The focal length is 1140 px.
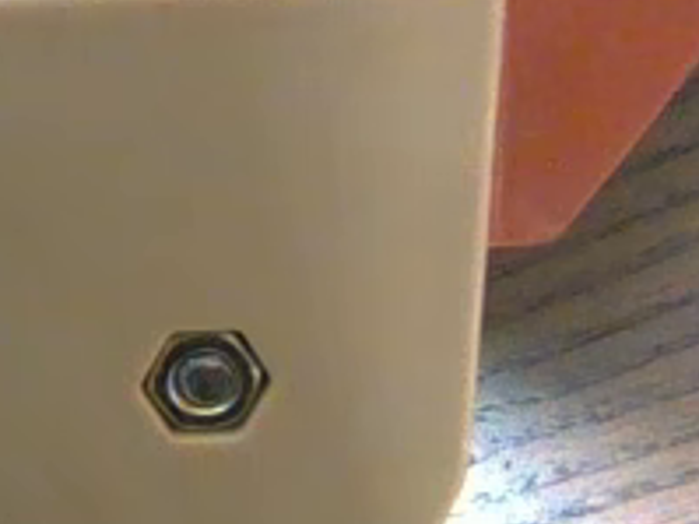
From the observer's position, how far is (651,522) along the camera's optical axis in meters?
0.10

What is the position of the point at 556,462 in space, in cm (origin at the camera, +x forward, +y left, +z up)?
(9.6, -1.6, -1.6)

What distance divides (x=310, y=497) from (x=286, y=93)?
24mm

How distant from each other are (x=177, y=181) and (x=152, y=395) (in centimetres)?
1.3

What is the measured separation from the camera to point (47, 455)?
2.54 inches

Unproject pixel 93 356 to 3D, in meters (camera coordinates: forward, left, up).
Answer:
(0.063, 0.014, -0.005)

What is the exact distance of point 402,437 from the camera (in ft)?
0.22

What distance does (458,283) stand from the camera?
0.214 ft

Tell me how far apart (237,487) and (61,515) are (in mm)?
11

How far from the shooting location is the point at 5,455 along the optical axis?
0.06 m

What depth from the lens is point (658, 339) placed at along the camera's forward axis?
94 millimetres

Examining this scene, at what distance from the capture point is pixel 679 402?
0.10m

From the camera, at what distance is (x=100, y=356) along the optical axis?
0.206 ft

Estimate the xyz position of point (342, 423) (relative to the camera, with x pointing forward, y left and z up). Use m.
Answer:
(0.067, 0.001, -0.009)

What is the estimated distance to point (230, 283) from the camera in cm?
6.3

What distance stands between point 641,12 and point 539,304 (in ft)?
0.09

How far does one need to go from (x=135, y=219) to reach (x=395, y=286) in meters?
0.01
